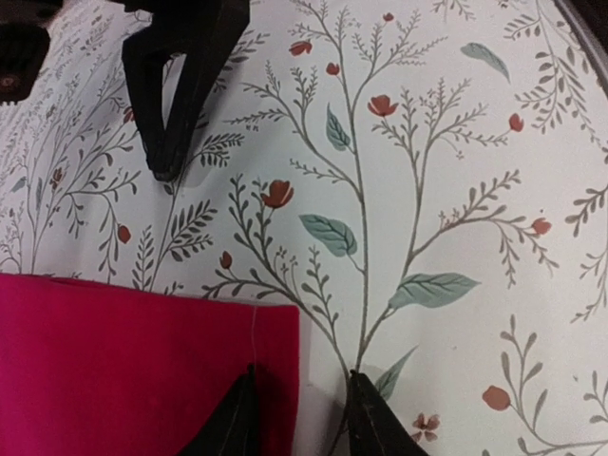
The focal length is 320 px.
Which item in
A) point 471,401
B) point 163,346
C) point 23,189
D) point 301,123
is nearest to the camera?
point 471,401

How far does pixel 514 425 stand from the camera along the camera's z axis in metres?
0.077

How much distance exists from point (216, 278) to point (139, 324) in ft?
0.122

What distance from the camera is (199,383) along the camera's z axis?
0.337 ft

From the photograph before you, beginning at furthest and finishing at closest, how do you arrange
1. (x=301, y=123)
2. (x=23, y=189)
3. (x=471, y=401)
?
(x=23, y=189) > (x=301, y=123) > (x=471, y=401)

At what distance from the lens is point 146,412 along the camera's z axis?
0.102 metres

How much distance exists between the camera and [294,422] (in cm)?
9.6

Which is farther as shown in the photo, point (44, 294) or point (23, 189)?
point (23, 189)

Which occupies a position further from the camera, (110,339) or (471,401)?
(110,339)

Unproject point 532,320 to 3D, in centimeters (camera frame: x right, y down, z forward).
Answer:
(7.7, 3.2, 8.6)

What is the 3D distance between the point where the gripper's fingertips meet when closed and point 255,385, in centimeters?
1.7

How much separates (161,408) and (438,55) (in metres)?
0.189

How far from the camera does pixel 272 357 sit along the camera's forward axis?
10.2 centimetres

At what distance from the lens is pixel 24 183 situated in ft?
0.624

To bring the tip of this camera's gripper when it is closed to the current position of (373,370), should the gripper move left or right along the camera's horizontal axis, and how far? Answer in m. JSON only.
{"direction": "right", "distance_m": 0.023}

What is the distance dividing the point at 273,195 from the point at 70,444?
156 millimetres

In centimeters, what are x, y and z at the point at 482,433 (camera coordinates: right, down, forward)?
(5.9, 6.9, 7.9)

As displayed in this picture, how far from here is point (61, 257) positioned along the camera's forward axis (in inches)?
5.92

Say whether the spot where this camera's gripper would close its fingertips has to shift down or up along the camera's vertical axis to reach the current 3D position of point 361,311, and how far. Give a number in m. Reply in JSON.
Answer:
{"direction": "up", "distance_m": 0.023}

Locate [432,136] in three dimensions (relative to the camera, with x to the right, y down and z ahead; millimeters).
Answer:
(51, -34, 115)

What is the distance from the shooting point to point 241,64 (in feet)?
0.508

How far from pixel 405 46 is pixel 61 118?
24.9 centimetres

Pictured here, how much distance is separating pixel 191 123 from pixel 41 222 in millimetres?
141

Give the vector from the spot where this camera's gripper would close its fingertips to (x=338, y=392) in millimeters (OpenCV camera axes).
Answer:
(12, 4, 3)

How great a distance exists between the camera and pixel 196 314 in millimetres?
110

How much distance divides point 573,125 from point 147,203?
196 mm
